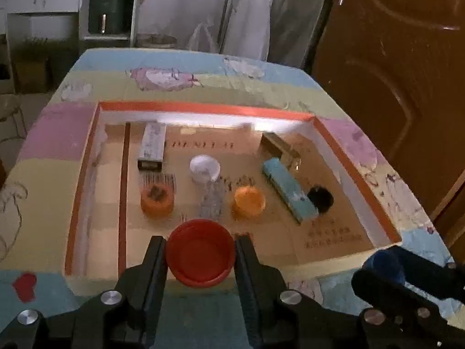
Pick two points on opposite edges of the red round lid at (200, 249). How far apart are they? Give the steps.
Real span ~ 3.1 cm
Endpoints: (200, 218), (200, 288)
Span in pixels = 288 - 218 = 70 px
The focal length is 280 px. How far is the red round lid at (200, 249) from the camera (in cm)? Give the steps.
Depth = focal length * real span / span in pixels = 280 * 3.1 / 70 = 12.4 cm
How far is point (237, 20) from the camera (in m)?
1.365
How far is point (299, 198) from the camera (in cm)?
27.4
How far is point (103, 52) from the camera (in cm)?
55.2
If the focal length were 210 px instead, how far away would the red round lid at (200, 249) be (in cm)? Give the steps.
Depth = focal length * real span / span in pixels = 210 * 3.1 / 70 = 9.3 cm
